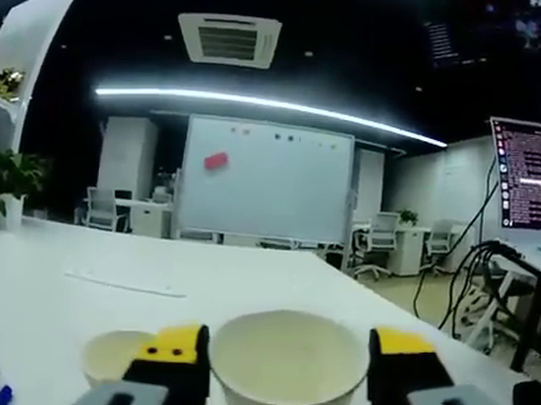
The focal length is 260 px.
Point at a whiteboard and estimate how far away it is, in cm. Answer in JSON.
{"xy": [283, 183], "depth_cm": 134.0}
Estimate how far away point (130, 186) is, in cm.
504.5
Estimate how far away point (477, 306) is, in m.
2.079
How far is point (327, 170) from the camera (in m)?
1.377
